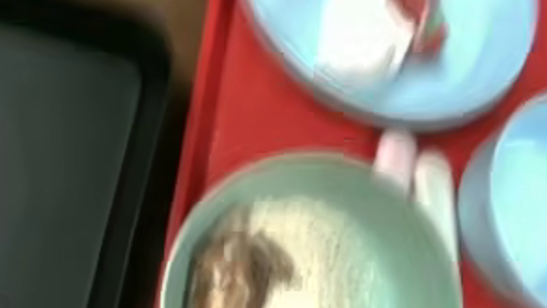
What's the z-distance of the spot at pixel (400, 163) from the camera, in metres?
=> About 0.317 metres.
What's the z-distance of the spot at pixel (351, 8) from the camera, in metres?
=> About 0.316 metres.
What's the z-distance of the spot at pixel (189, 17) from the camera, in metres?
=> About 0.308 metres.
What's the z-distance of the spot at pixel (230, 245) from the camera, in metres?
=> About 0.273 metres.
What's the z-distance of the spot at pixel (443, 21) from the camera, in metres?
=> About 0.324 metres.
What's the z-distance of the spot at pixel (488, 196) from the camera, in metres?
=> About 0.282 metres.
